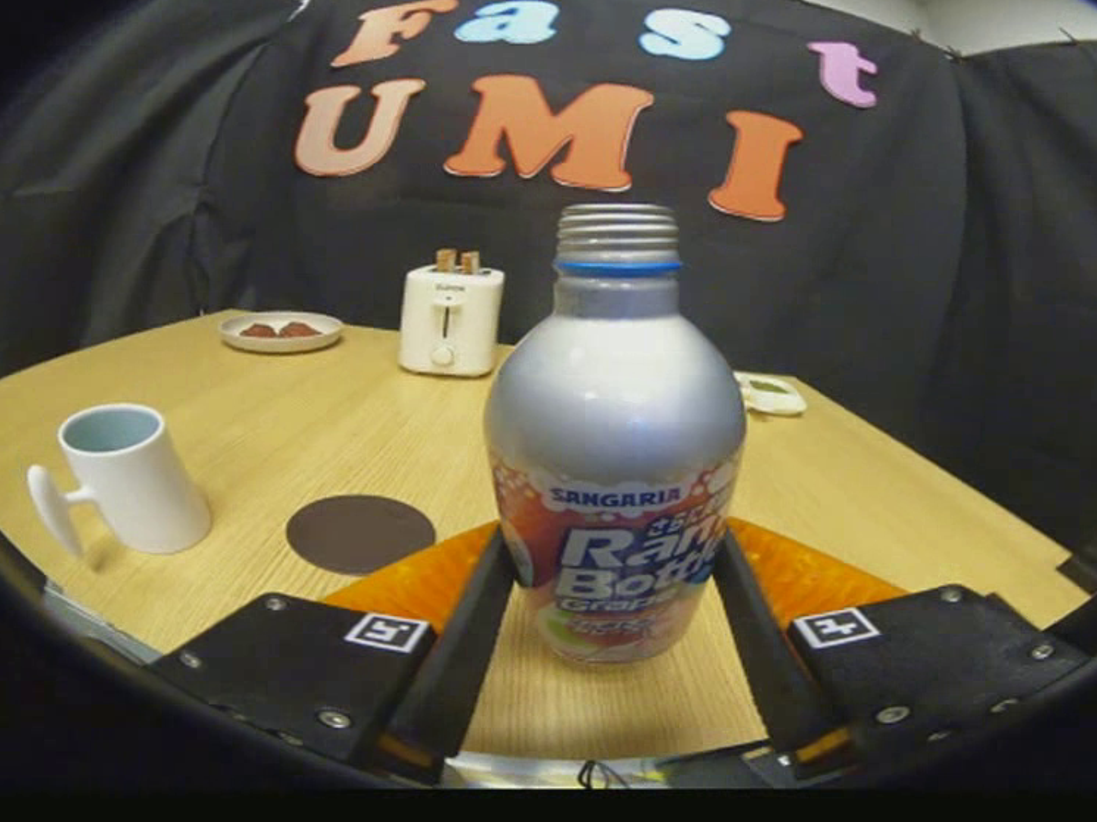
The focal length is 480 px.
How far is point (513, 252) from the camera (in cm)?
97.2
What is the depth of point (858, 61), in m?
0.838
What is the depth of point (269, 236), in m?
0.947
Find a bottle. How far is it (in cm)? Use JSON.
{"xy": [615, 400], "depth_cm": 10.0}
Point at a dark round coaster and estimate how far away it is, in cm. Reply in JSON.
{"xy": [353, 533], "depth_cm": 27.3}
